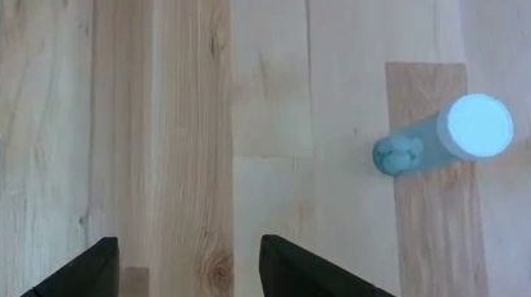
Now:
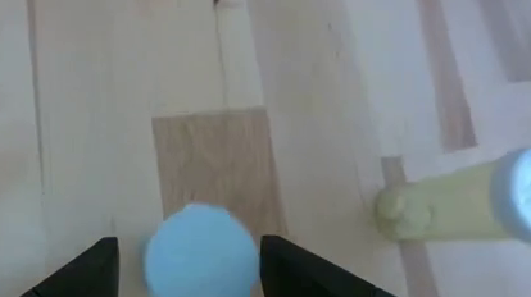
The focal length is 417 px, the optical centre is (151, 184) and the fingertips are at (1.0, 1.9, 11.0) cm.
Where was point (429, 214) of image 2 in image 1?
out of view
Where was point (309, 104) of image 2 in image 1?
[498, 65]
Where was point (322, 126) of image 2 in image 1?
[506, 81]
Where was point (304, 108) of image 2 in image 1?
[494, 67]
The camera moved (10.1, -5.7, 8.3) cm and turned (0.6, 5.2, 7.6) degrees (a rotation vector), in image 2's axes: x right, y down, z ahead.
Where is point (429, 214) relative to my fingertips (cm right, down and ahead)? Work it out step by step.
Same point in image 1: out of view, so can't triangulate
Depth by eye ≈ 14.0 cm
Right of the camera = (x - centre x) · depth / focal length = (429 - 151) · 14.0 / 417 = 9.3 cm
Down from the camera = (y - centre y) · depth / focal length = (214 - 184) · 14.0 / 417 = 1.0 cm
From the fingertips = (right, down, depth) - fingertips = (9.3, 1.0, 14.0) - (1.0, 1.9, 11.0) = (8.3, -0.9, 3.0) cm
Would the fingertips close on that exact spot? no
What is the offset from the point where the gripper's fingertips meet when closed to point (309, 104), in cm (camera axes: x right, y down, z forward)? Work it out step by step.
Same point in image 1: (498, 65)
Lens distortion: small
With the camera's turn undone = (498, 65) rotated by (-0.6, -5.2, -7.6) degrees = (421, 38)
Disparity in x = 421 - 309 = 112 px
Pixels from centre = 421 - 151 = 270 px
Depth = (focal length · move right - pixels from centre · move ahead) / disparity = (417 · 10.1 - 270 · 8.3) / 112 = (4211.7 - 2241) / 112 = 1970.7 / 112 = 17.6 cm
Right of the camera = (x - centre x) · depth / focal length = (309 - 151) · 17.6 / 417 = 6.7 cm
Down from the camera = (y - centre y) · depth / focal length = (104 - 184) · 17.6 / 417 = -3.4 cm
From the fingertips = (right, down, depth) - fingertips = (6.7, -3.4, 17.6) - (1.0, 1.9, 11.0) = (5.7, -5.3, 6.6) cm
Would the fingertips close on that exact spot? no
